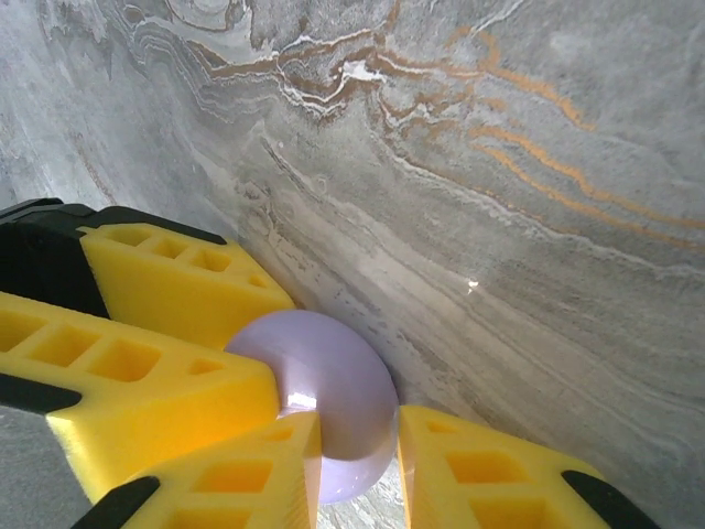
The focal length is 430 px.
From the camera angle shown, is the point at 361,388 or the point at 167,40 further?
the point at 167,40

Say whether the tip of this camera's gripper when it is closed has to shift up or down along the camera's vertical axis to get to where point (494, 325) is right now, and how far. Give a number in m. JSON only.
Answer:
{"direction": "up", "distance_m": 0.024}

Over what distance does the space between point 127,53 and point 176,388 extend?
0.141 metres

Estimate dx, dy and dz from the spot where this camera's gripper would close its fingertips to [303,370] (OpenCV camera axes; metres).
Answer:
(-0.012, -0.012, 0.001)

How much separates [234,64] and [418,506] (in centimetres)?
11.1

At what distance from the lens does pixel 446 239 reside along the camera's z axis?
8.1 cm

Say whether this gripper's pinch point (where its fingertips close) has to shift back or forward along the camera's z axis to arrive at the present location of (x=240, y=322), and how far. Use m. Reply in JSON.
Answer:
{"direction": "forward", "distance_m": 0.023}

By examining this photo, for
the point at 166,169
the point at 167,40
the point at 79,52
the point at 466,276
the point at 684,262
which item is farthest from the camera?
the point at 79,52

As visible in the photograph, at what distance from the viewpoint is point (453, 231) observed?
7.9cm

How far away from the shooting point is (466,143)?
0.238 ft

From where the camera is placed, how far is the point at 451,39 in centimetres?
6.9

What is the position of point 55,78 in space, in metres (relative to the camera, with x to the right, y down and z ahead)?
(-0.168, -0.105, 0.239)

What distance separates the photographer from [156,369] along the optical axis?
82 mm

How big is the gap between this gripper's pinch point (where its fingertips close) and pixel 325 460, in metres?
0.011

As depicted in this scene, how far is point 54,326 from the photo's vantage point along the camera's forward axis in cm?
8.5

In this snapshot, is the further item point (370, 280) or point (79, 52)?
point (79, 52)

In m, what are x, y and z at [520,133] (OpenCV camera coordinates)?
(0.025, -0.020, 0.065)

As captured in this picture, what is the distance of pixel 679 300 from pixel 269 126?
0.307ft

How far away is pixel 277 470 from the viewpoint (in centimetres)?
6.6

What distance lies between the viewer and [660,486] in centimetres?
6.5

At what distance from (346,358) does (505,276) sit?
0.040 metres

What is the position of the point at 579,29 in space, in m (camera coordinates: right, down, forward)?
(0.030, -0.031, 0.056)

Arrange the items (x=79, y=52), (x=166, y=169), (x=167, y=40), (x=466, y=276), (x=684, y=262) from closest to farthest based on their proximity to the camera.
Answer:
(x=684, y=262)
(x=466, y=276)
(x=167, y=40)
(x=166, y=169)
(x=79, y=52)

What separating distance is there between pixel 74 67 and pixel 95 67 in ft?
0.108

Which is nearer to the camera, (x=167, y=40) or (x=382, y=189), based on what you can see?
(x=382, y=189)

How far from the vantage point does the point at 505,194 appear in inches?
2.76

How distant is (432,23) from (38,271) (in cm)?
11.9
